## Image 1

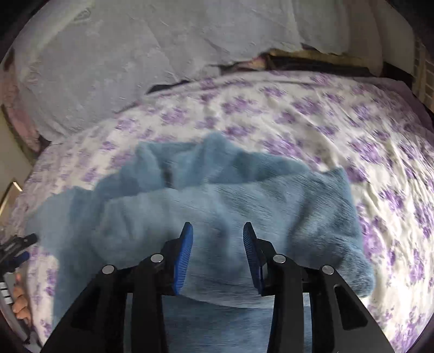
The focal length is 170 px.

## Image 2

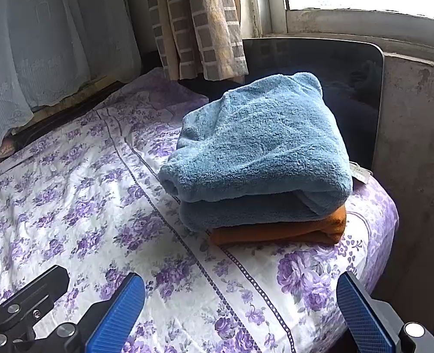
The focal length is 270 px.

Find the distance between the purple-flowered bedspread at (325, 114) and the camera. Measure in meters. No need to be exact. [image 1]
Around 0.26 meters.
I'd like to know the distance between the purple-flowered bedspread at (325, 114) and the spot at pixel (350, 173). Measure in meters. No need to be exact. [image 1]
~0.16 meters
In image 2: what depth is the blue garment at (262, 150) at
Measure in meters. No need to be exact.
Close to 0.25 meters.
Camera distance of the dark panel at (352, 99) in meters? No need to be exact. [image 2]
About 0.49 meters from the camera.
